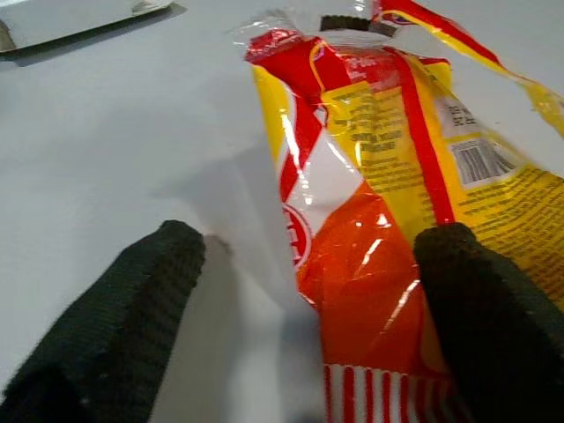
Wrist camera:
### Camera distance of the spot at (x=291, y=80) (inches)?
About 4.1 in

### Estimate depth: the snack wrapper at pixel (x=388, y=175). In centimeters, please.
About 10.1 cm

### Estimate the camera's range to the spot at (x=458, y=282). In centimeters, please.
About 7.9 cm

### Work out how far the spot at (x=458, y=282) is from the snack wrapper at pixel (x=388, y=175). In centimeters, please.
About 3.5 cm

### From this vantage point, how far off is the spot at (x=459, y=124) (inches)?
About 4.4 in

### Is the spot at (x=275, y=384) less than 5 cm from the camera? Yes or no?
No

